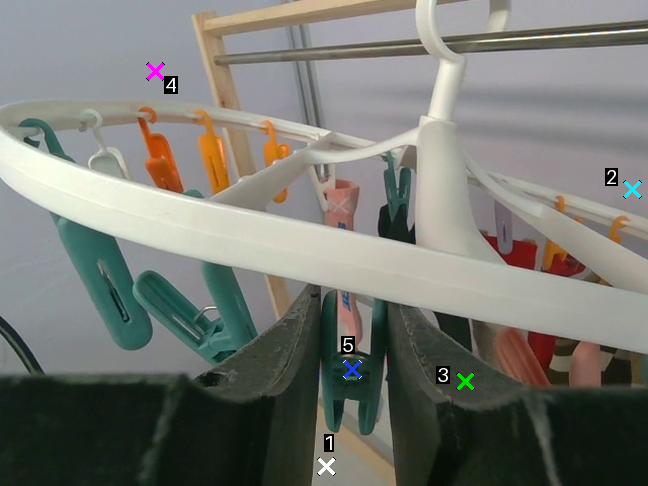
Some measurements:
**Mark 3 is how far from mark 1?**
Approximately 64.8 centimeters

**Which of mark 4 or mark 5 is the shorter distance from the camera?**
Mark 5

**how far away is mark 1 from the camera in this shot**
Approximately 64.1 centimeters

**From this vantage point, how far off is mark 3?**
Approximately 7.0 centimeters

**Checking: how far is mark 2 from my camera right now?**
Approximately 49.4 centimeters

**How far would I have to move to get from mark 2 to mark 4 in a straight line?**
Approximately 69.4 centimeters

